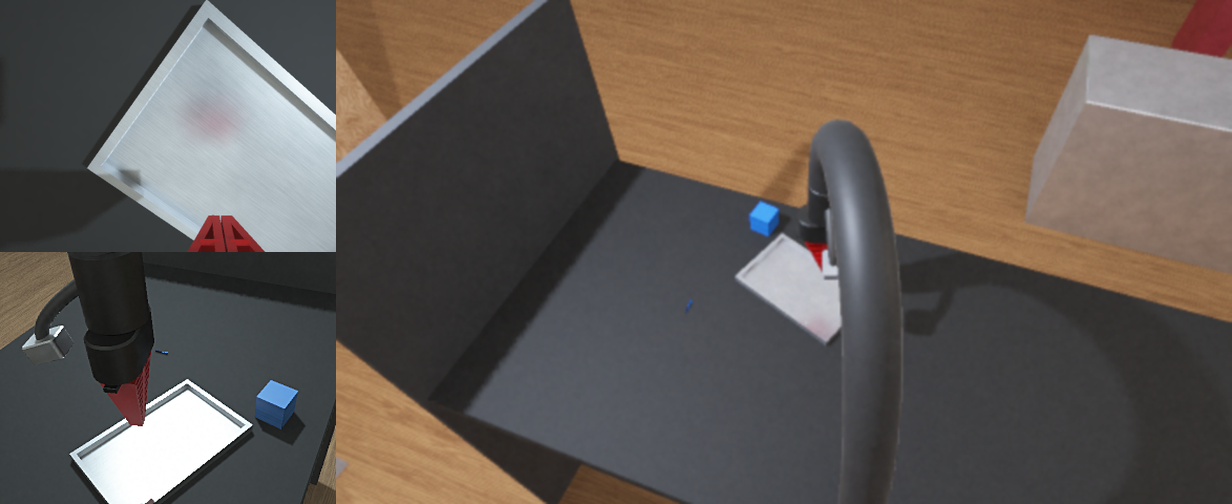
Measured from the camera, the tray near (256, 159) is 18.4 centimeters away.
The surface at (114, 34) lies at roughly 18.2 centimeters from the camera.
Measured from the camera, the surface at (255, 16) is 16.6 centimeters away.
From the lens, the surface at (324, 54) is about 16.4 centimeters away.
Looking through the camera, the surface at (234, 149) is about 18.5 centimeters away.
